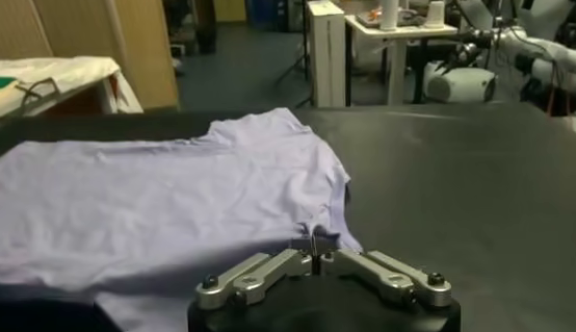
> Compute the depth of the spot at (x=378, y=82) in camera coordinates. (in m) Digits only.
3.260
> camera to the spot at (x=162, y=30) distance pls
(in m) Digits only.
2.504
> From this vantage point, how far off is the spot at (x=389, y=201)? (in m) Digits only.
0.405
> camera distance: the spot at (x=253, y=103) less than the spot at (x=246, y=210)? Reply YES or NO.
NO.
